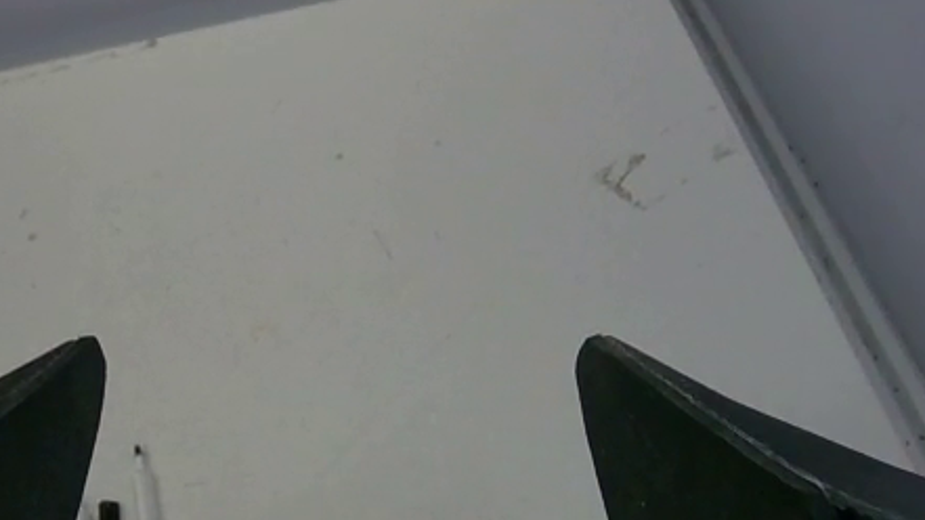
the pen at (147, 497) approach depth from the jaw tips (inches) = 4.2
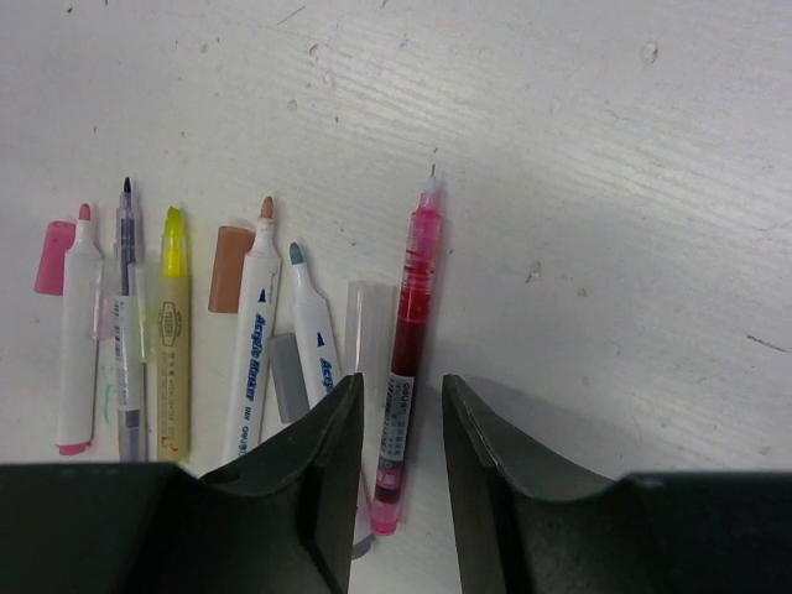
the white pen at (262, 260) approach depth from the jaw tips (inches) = 1.5
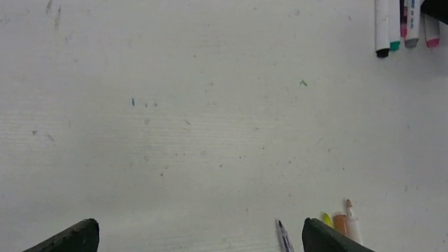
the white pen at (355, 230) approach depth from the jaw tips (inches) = 3.7
